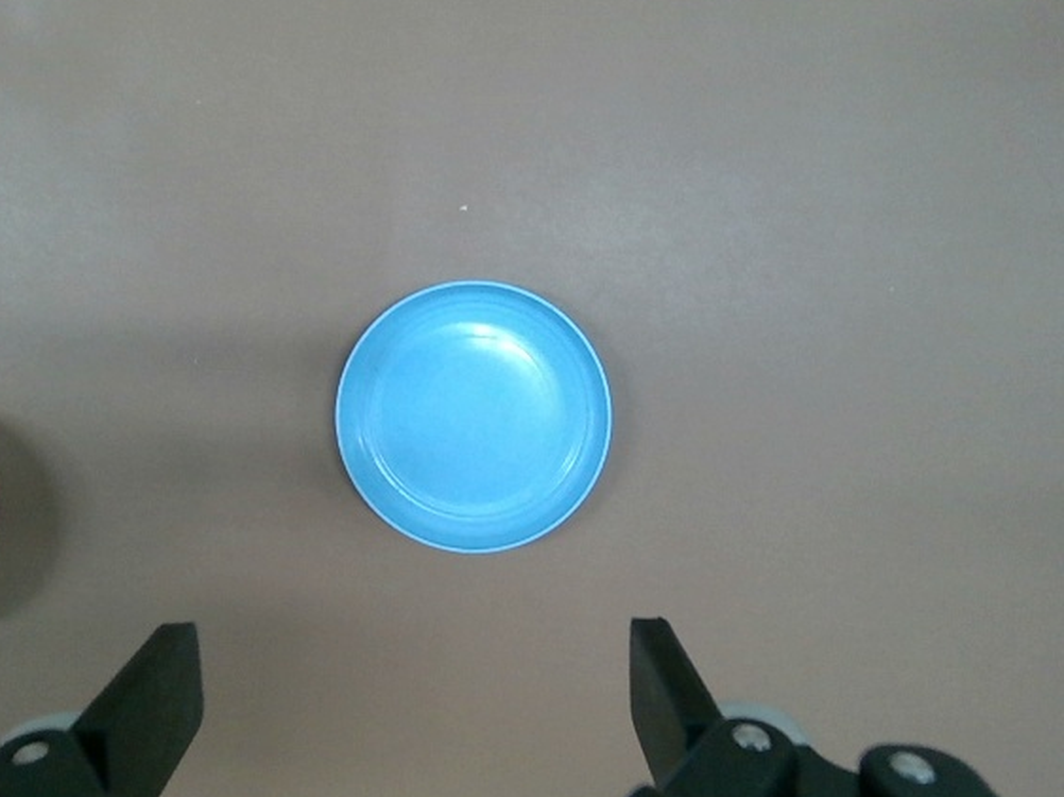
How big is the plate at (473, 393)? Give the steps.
Physical span: about 19.7 cm
Opposite edges: (337, 417), (611, 417)
Apparent span = 611 - 337 = 274 px
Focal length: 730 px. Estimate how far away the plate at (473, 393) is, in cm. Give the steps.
Distance = focal length * physical span / apparent span = 730 * 19.7 / 274 = 52.5 cm
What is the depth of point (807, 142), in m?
0.519
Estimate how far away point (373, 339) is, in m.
0.525
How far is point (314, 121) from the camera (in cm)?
53.1
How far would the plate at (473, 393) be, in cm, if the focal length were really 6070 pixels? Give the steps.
Distance = focal length * physical span / apparent span = 6070 * 19.7 / 274 = 436.4 cm
